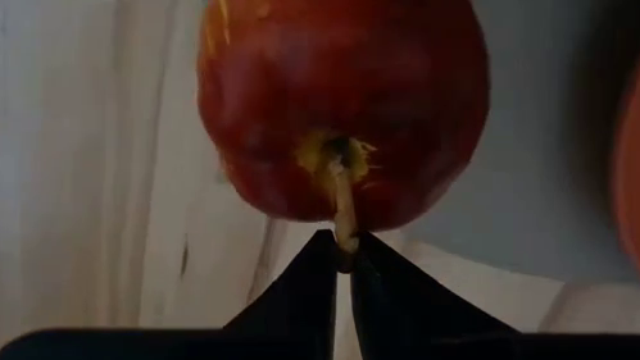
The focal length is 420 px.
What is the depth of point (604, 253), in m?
0.197
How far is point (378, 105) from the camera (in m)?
0.084
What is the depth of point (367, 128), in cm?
8.6
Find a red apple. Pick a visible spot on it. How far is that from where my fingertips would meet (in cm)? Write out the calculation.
Where the fingertips would meet: at (349, 253), depth ≈ 11.0 cm
Red apple: at (343, 80), depth ≈ 8.1 cm
Ahead = object depth − fingertip depth = 8.1 − 11.0 = -2.9 cm
Right of the fingertips ≈ -0.4 cm
Down from the fingertips ≈ -3.9 cm
Distance = √(ahead² + right² + down²) = √((-2.9)² + (-0.4)² + (-3.9)²) = 4.9 cm
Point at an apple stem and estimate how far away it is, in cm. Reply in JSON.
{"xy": [343, 208], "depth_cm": 9.4}
